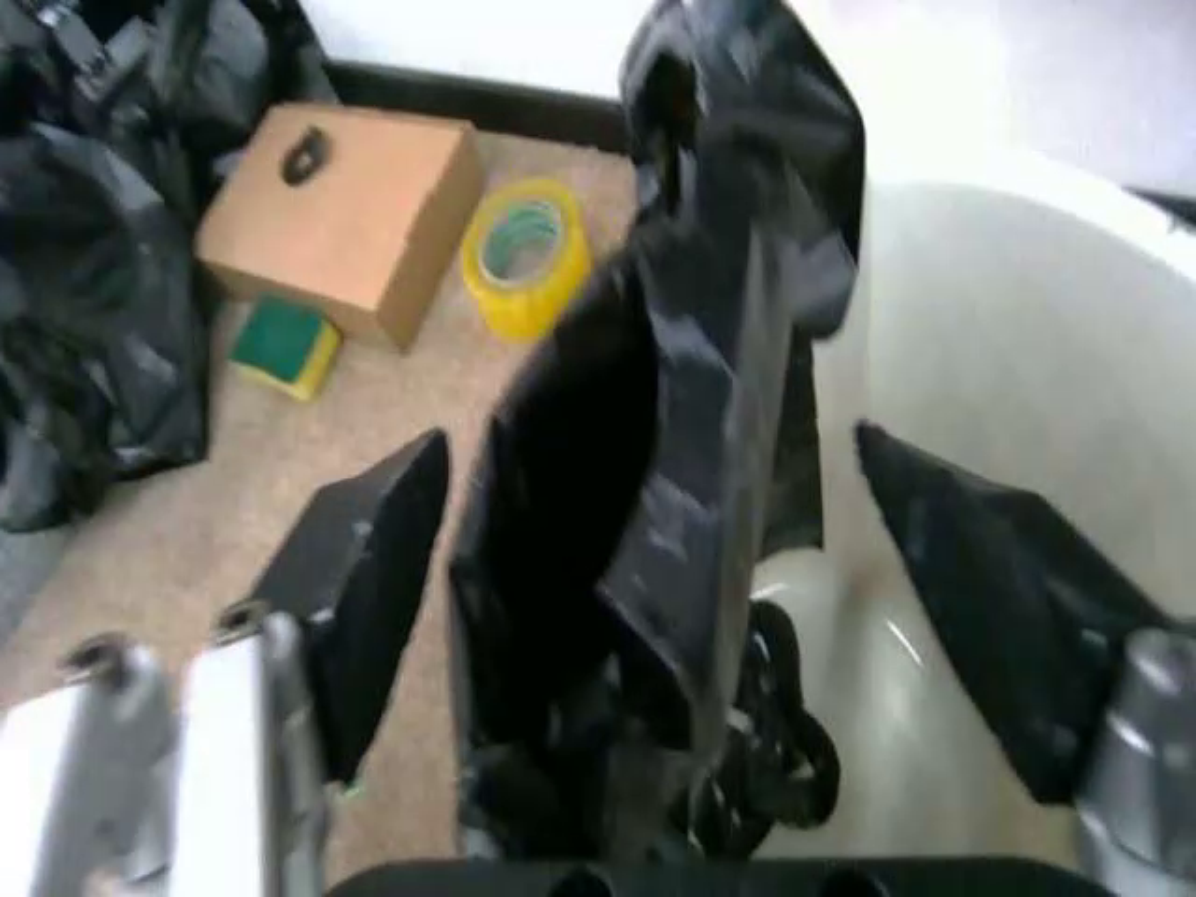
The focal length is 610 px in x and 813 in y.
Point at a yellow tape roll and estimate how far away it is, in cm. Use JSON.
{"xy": [526, 219], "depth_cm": 58.6}
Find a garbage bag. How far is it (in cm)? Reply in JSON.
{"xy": [101, 322], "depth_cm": 60.6}
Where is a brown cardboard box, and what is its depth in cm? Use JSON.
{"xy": [359, 242], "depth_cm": 60.4}
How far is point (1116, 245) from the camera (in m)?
0.192
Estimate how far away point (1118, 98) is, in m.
0.393
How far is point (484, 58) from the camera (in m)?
0.635
